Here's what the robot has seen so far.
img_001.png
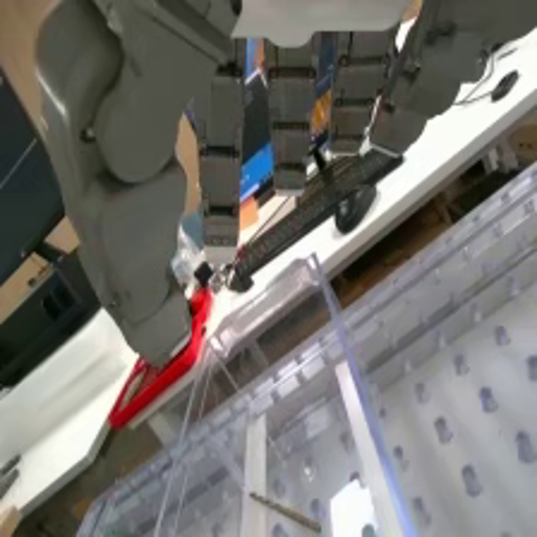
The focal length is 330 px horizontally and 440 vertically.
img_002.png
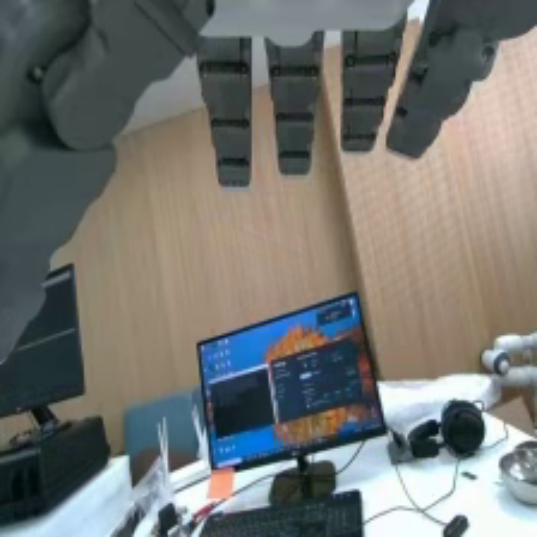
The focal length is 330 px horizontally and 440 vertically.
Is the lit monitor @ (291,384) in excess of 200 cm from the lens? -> No.
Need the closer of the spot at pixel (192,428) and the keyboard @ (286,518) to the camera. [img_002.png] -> The keyboard @ (286,518) is in front.
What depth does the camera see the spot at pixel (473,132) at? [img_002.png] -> 272.0 cm.
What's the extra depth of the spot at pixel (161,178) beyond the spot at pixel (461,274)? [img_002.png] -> 48.3 cm more distance.
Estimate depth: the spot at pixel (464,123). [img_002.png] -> I'd estimate 273.3 cm.
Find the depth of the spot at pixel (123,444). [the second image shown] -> It's 275.3 cm away.
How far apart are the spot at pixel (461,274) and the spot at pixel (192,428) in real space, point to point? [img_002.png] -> They're about 226.8 cm apart.
